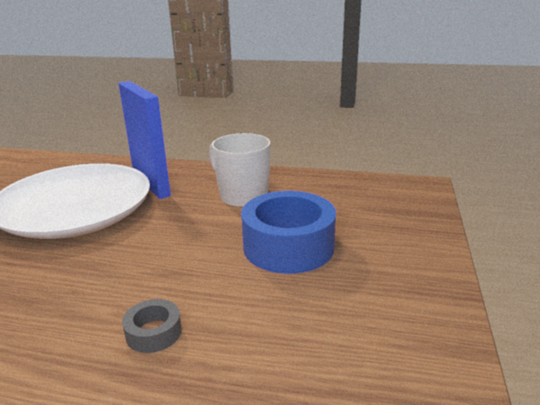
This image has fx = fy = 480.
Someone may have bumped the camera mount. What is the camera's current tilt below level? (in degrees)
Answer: 27
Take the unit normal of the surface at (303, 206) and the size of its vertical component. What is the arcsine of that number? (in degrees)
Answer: 0
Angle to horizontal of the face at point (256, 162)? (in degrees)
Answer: 89
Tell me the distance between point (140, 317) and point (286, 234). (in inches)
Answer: 6.5
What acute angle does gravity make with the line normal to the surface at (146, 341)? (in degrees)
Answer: 90
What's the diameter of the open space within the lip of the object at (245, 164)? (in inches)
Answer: 3.0
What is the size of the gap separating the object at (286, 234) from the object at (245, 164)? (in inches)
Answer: 2.4
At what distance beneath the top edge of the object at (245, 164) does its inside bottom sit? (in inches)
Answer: 3.0
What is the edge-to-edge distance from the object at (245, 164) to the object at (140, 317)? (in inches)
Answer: 9.0
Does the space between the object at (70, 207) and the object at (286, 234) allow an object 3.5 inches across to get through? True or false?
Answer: true
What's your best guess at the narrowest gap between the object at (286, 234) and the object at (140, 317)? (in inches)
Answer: 4.4
